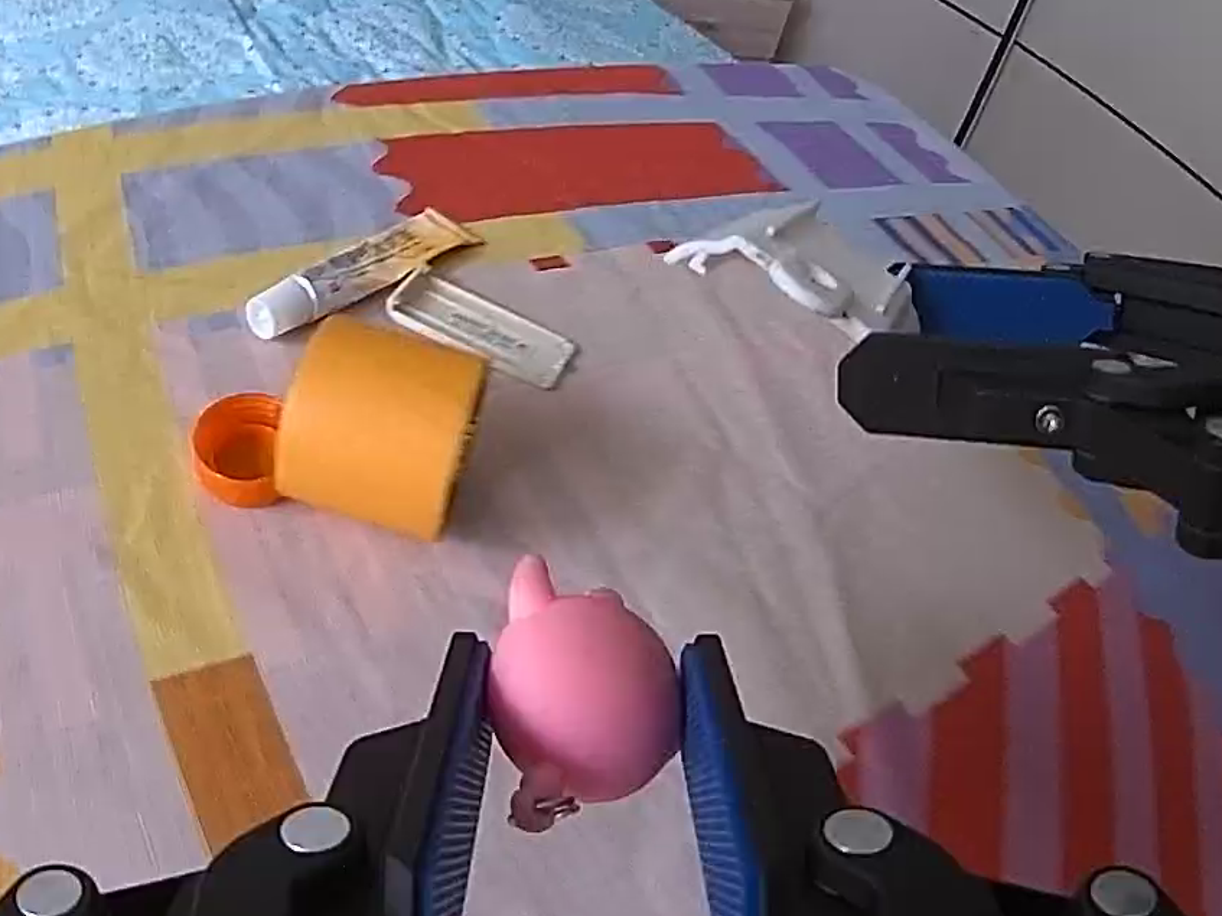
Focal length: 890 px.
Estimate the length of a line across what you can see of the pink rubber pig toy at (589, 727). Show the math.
Physical span ≈ 2.9 cm
Edge pixels: (559, 590), (606, 802)
Apparent span = √((606 - 559)² + (802 - 590)²) = 217 px
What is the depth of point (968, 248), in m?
0.406
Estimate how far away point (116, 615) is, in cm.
18.4
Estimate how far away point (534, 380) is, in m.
0.267
